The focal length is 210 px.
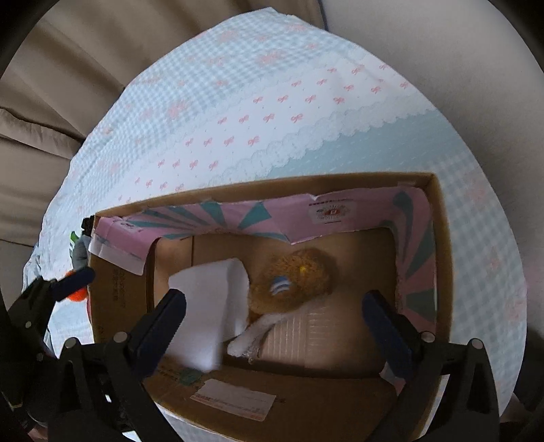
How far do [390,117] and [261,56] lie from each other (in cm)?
26.0

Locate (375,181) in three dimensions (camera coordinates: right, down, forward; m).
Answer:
(0.052, -0.024, 0.096)

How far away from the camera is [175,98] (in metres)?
0.330

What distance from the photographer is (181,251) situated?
0.748ft

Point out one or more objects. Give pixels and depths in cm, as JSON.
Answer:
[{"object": "checked cloth", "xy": [237, 112], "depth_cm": 26.7}, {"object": "brown plush toy", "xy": [295, 282], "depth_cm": 15.9}]

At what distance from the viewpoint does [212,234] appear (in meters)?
0.215

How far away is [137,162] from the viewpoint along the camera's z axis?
0.319 meters

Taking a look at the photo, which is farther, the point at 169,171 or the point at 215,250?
the point at 169,171

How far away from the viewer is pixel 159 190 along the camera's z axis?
28.2cm

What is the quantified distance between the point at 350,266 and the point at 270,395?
0.417ft

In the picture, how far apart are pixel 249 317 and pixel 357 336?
10.0 cm

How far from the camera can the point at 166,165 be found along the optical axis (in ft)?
0.947

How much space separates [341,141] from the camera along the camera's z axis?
0.683 ft

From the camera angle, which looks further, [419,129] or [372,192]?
[419,129]

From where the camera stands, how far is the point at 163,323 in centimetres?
8.2

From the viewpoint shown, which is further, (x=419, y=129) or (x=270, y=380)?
(x=419, y=129)

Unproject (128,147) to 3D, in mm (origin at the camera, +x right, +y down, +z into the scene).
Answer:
(-315, -175, 345)

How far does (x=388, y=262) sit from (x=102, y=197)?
52.9 cm
